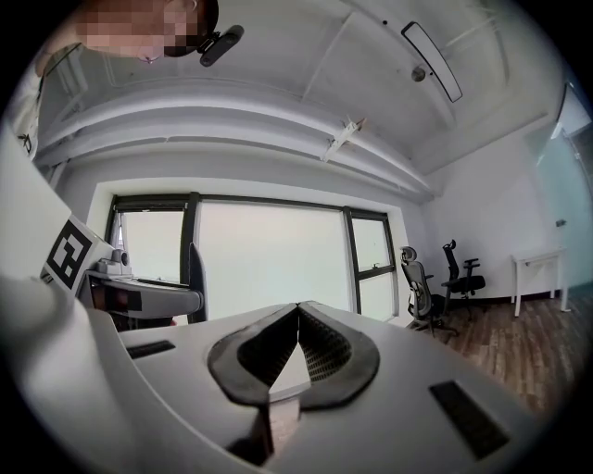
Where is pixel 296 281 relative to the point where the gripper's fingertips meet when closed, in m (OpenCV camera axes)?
(-0.026, 0.396, 1.261)

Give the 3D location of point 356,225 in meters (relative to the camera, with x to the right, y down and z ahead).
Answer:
(0.759, -0.157, 1.789)

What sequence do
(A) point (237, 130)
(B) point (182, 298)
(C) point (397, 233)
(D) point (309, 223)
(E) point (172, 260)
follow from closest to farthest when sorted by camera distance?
(B) point (182, 298) < (A) point (237, 130) < (E) point (172, 260) < (D) point (309, 223) < (C) point (397, 233)

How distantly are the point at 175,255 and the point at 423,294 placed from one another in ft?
8.210

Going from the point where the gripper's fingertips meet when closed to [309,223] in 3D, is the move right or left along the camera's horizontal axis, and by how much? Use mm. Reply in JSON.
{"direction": "right", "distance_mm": 126}

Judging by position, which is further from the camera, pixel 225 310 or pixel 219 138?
pixel 225 310

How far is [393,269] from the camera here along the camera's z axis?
1929mm

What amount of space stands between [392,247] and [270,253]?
6.111 ft

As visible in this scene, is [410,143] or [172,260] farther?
[410,143]

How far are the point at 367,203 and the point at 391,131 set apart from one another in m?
1.742

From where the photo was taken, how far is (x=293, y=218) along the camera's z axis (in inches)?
58.96

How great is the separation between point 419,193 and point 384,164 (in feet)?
3.923

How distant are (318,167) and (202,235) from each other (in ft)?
4.148

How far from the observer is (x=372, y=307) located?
5.500 feet

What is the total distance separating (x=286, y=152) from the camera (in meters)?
1.066

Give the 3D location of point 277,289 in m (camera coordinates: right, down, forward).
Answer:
(-0.208, 0.497, 1.279)

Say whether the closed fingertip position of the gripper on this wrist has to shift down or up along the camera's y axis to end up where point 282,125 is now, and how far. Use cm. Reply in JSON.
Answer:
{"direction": "up", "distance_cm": 84.1}

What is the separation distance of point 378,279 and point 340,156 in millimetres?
1666

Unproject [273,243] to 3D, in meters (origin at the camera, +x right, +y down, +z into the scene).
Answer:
(-0.250, 0.058, 1.358)

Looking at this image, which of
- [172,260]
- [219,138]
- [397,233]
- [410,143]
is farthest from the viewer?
[410,143]

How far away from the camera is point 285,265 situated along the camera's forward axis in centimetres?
136.2

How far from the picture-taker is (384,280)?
1.858m

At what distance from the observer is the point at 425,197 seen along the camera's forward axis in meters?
2.013

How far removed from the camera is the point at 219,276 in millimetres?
1098

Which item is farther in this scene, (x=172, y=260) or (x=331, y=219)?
(x=331, y=219)

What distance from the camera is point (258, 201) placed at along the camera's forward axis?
4.329 feet

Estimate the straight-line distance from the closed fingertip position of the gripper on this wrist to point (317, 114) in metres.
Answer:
1.082
